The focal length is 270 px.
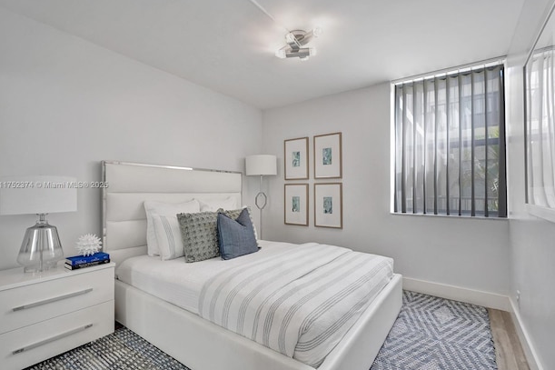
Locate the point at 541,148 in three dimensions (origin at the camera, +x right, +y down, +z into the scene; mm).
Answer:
(1394, -191, 1406)

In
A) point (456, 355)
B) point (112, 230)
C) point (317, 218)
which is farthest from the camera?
point (317, 218)

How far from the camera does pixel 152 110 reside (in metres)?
3.05

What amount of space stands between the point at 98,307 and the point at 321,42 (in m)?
2.95

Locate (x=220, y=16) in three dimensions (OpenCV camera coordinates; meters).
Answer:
(-0.45, -1.33, 2.17)

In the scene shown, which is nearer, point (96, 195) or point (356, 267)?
point (356, 267)

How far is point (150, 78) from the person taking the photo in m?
3.03

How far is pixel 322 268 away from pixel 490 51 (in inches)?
106

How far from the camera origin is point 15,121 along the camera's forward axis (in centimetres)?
214

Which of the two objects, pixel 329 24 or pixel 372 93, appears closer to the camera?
pixel 329 24

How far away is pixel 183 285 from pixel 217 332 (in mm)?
466

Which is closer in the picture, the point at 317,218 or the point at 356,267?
the point at 356,267

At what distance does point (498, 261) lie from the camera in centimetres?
277

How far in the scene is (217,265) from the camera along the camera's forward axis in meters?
2.23

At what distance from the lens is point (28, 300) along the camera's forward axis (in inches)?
72.7

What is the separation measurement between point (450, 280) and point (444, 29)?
8.40 ft

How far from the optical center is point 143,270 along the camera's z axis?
2280mm

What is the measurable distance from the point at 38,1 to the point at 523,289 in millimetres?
4236

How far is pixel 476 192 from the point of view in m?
2.89

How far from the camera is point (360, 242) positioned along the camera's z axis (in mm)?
3615

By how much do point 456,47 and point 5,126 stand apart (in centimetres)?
392

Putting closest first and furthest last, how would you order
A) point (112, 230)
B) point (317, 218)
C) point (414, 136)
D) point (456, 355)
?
1. point (456, 355)
2. point (112, 230)
3. point (414, 136)
4. point (317, 218)

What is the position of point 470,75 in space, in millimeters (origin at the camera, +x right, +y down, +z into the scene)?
(2134, -1211, 2957)
